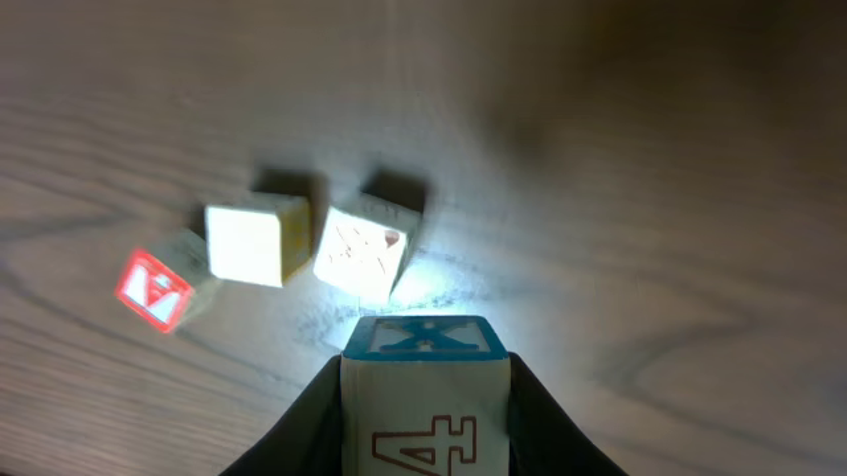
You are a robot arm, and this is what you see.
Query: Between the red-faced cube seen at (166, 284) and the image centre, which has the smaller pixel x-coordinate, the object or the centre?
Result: the object
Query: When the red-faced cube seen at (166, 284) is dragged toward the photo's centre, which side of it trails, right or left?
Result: left
